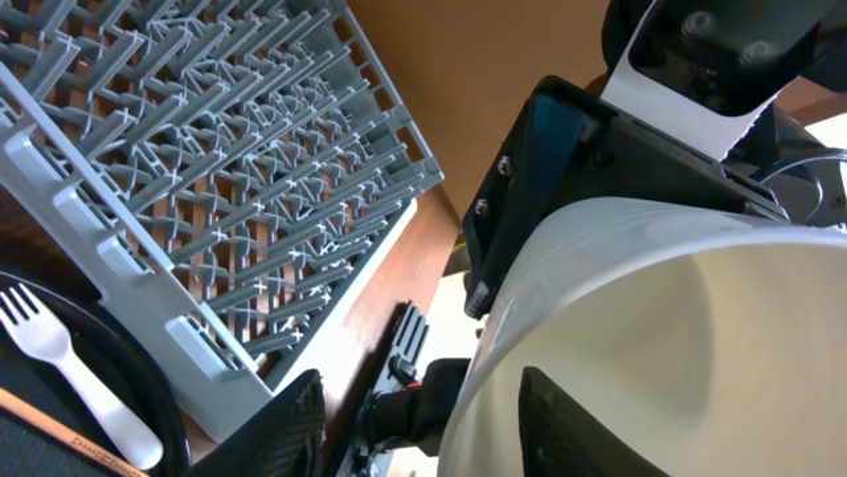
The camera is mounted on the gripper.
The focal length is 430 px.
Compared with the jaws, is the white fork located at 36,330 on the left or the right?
Left

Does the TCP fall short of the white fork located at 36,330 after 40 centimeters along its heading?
No

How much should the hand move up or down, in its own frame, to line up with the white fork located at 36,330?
Down 11.3 centimeters

